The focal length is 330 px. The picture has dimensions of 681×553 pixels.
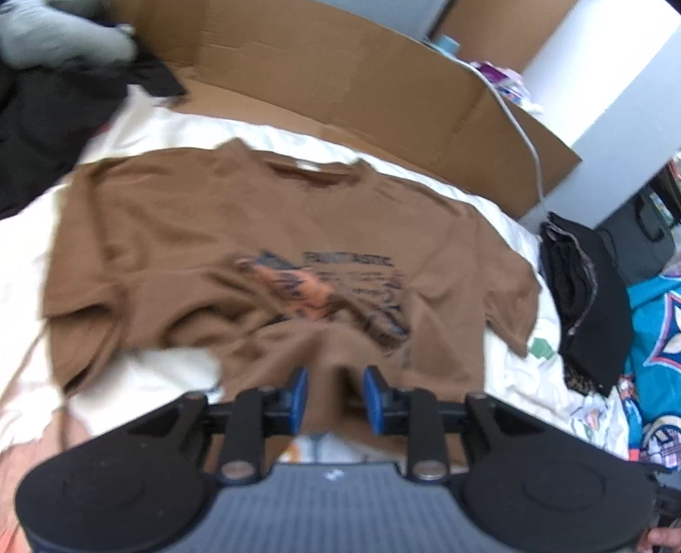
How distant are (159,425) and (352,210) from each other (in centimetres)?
35.6

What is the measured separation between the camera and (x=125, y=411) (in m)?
0.20

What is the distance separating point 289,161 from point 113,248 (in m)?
0.24

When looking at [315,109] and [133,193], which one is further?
[315,109]

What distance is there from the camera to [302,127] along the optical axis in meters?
0.52

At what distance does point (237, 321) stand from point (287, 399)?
159 mm

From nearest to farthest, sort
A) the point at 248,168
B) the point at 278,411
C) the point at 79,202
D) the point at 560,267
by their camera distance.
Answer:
the point at 278,411, the point at 79,202, the point at 248,168, the point at 560,267

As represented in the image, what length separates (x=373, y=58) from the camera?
1.387 feet

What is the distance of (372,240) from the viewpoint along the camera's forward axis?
1.263ft

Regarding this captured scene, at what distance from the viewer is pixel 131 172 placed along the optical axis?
298 millimetres

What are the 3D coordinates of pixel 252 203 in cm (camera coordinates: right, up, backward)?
(-9.8, 8.2, -35.2)

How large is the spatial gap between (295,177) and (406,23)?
0.34m

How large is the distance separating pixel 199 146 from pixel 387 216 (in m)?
0.26

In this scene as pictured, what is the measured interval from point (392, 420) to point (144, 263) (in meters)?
0.26

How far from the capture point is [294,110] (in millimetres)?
519

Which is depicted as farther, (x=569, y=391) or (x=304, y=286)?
(x=569, y=391)

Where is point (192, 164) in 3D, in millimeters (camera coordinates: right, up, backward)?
(-174, 135, -346)

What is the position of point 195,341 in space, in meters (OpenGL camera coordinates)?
(-0.105, -0.046, -0.217)

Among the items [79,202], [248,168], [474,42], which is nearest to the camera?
[79,202]

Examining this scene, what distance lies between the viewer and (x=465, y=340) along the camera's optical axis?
33.2 cm

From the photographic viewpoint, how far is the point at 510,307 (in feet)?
1.36

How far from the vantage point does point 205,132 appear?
1.266 ft

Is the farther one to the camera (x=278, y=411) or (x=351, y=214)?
(x=351, y=214)
